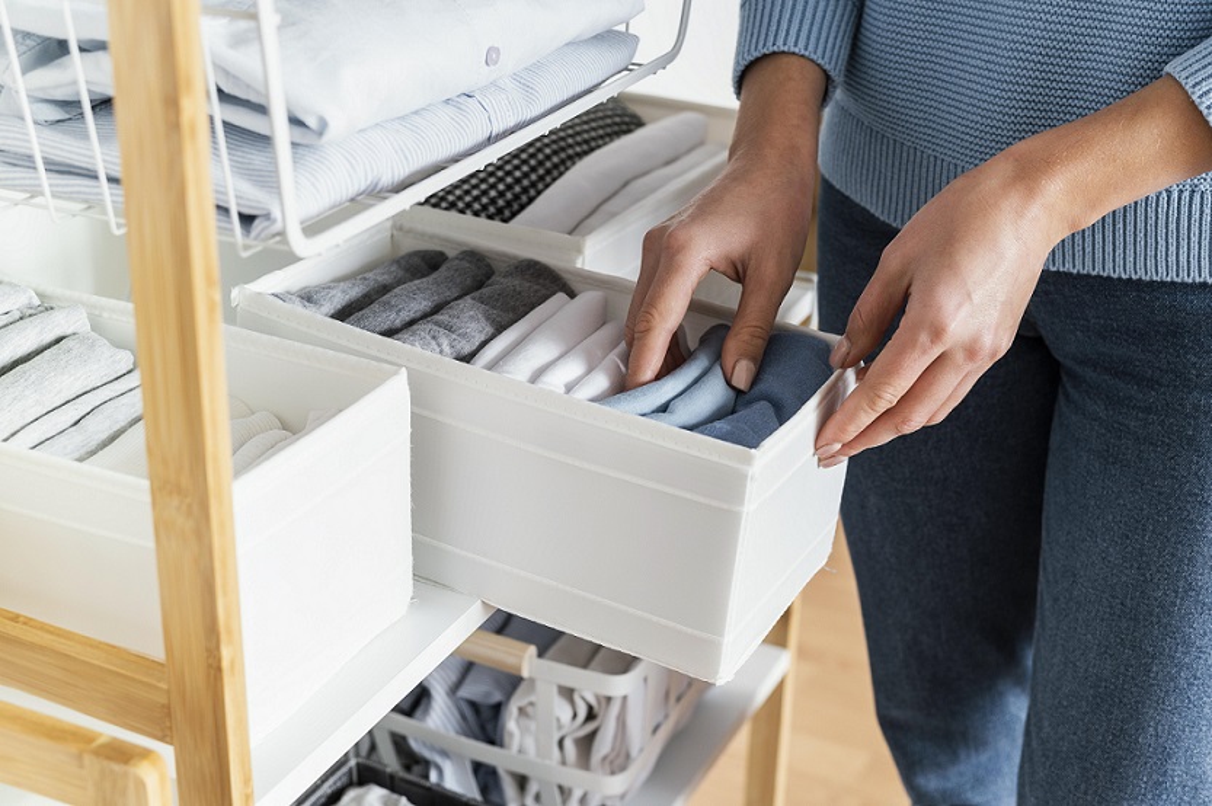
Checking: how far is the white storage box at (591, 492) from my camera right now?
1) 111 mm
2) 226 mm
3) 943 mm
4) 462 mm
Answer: 3)
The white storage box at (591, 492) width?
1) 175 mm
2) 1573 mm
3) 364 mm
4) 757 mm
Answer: 1)
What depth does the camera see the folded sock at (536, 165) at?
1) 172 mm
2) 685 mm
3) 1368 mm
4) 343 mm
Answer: 3)
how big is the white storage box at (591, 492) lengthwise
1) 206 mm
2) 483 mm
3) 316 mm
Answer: 3)
